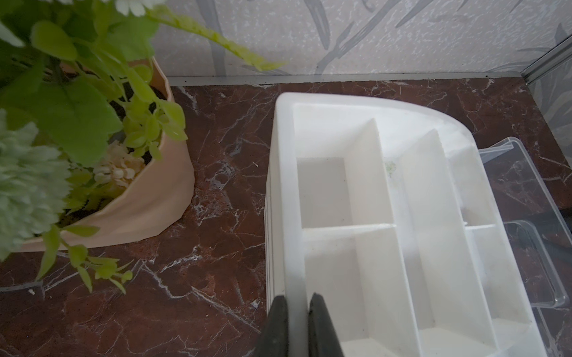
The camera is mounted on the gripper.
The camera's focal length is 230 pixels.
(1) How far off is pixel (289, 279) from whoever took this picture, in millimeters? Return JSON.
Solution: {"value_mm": 86}
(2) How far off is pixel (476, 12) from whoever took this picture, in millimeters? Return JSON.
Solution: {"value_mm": 416}
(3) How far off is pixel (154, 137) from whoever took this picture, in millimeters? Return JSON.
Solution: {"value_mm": 162}
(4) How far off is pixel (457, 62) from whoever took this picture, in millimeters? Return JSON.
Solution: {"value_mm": 531}
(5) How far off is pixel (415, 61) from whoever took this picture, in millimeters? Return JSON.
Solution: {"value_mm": 507}
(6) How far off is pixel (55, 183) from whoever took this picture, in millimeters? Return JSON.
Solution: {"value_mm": 109}
